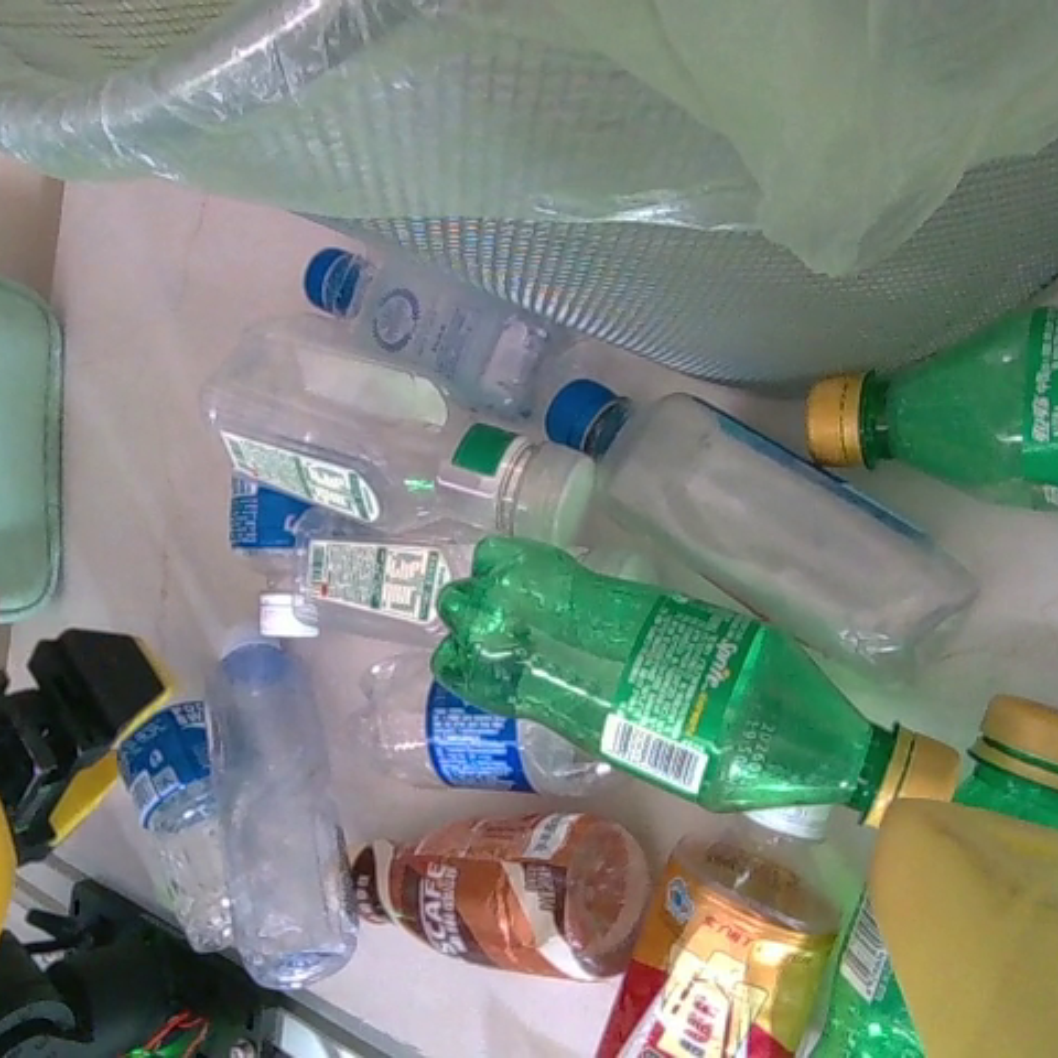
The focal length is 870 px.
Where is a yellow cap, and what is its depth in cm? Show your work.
Location: (834, 402)
Opposite edges: (834, 463), (836, 377)
Span in the image = √((836 − 834)² + (463 − 377)²) = 86 px
Actual span ≈ 2.8 cm
Depth = focal length × actual span / span in the image = 870 × 2.8 / 86 = 28.3 cm
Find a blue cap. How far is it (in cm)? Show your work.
Location: (333, 274)
Opposite edges: (325, 310), (337, 250)
Span in the image = √((337 − 325)² + (310 − 250)²) = 61 px
Actual span ≈ 3.0 cm
Depth = focal length × actual span / span in the image = 870 × 3.0 / 61 = 42.8 cm
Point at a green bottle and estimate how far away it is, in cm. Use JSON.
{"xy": [1023, 417], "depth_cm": 23.4}
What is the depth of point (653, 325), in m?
0.224
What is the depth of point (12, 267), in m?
0.737
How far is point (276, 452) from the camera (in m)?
0.354
